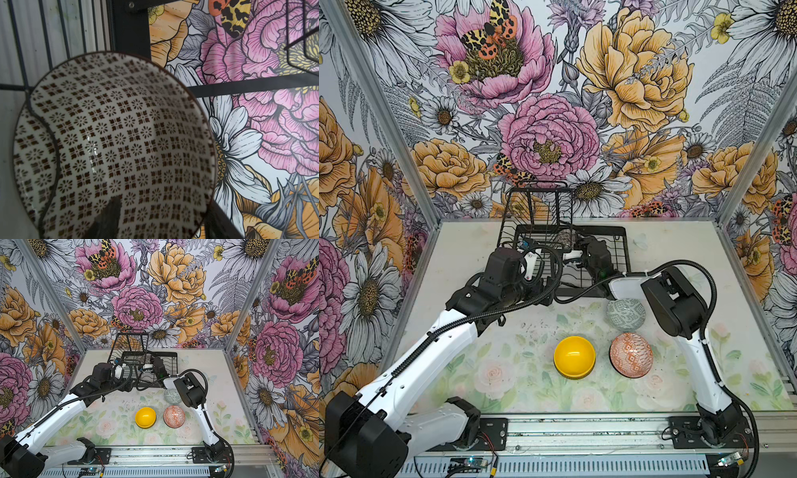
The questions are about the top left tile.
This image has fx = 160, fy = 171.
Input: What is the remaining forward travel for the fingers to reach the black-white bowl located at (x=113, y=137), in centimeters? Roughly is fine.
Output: The fingertips would draw even with the black-white bowl located at (x=113, y=137) after a forward move of 4 centimeters.
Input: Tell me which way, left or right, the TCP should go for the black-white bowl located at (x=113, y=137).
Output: Horizontally, the black-white bowl located at (x=113, y=137) is offset from the gripper to the left.
